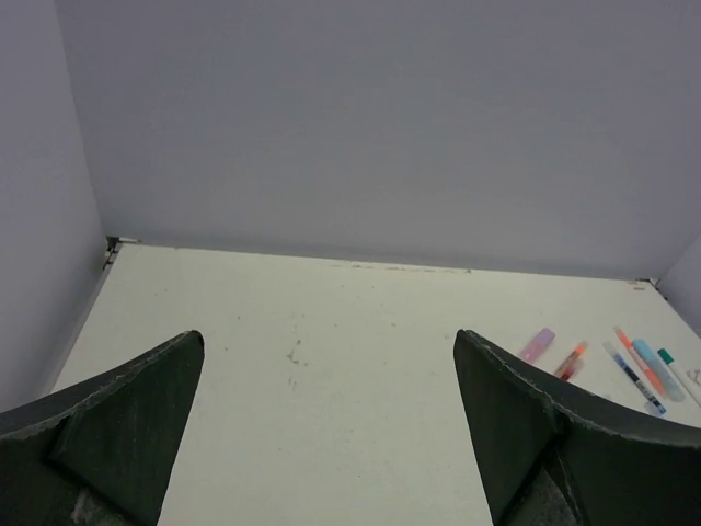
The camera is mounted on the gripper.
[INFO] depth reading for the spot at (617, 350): 0.762 metres
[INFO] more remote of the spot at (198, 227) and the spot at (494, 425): The spot at (198, 227)
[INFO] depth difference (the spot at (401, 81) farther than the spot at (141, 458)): 0.533 metres
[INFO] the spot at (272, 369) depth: 0.603 metres
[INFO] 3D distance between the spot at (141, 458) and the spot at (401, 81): 0.633 metres
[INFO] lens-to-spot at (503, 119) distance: 0.691 metres
